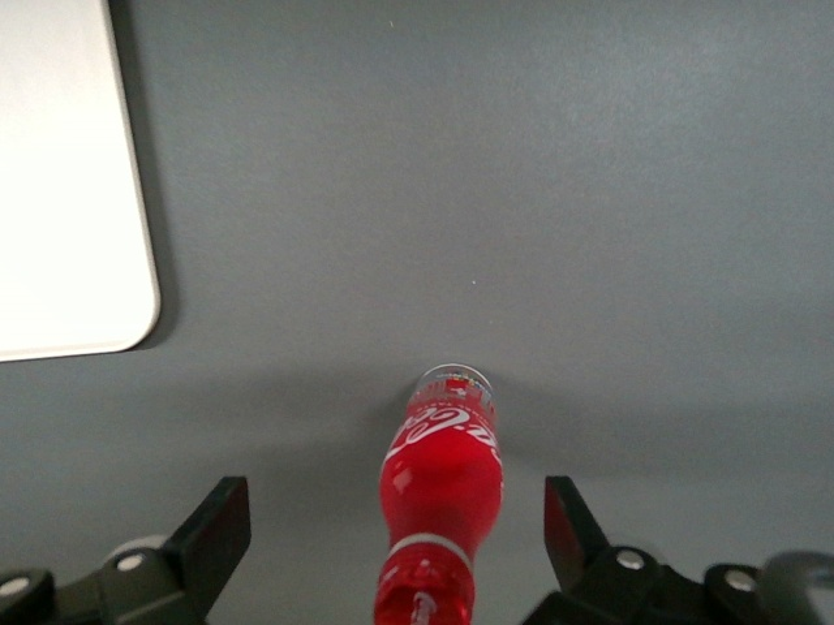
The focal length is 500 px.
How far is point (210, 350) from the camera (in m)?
0.313
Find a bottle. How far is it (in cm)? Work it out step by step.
Location: (443, 487)
Endpoints: (380, 493), (502, 499)
Size in pixels = sqrt((502 - 380)**2 + (499 - 493)**2) = 122 px
Actual size ~ 4.5 cm
Depth = focal length * actual size / size in pixels = 500 * 4.5 / 122 = 18.4 cm
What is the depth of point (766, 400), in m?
0.295
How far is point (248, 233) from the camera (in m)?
0.302
